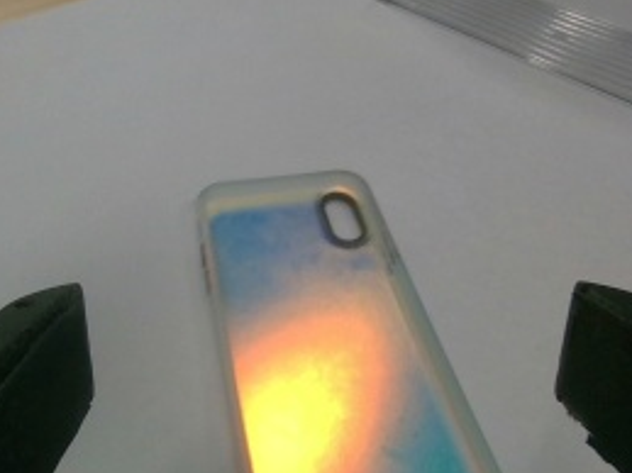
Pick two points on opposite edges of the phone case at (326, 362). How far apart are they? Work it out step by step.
Physical span ≈ 7.8 cm
Opposite edges: (226, 382), (437, 340)
Span in the image = √((437 − 226)² + (382 − 340)²) = 215 px
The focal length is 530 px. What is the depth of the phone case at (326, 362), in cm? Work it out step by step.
Depth = focal length × physical span / span in the image = 530 × 7.8 / 215 = 19.2 cm
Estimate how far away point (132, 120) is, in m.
0.267
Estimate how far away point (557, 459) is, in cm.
16.9
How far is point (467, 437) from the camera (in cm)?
17.2
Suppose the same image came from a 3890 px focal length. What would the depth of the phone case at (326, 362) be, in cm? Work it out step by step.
Depth = focal length × physical span / span in the image = 3890 × 7.8 / 215 = 141.1 cm
